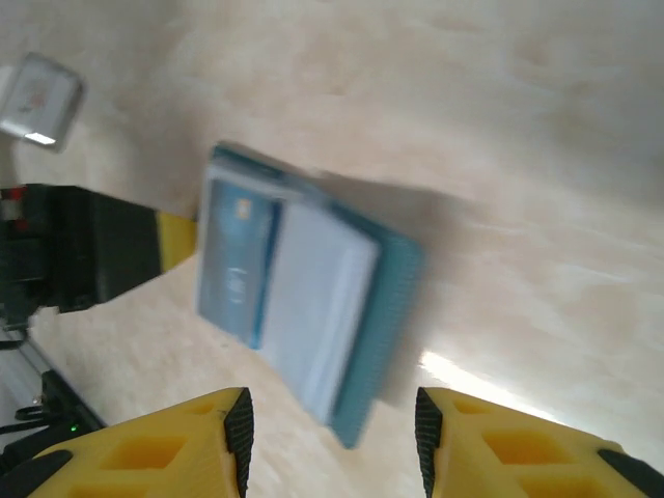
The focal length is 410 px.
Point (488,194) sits 162 millimeters from the camera.
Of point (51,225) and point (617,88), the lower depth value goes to point (617,88).
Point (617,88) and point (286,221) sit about 141 millimeters from each other.
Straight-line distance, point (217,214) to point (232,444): 168 millimeters.
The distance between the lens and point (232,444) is 79 millimeters.
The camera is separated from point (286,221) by 202 millimeters.
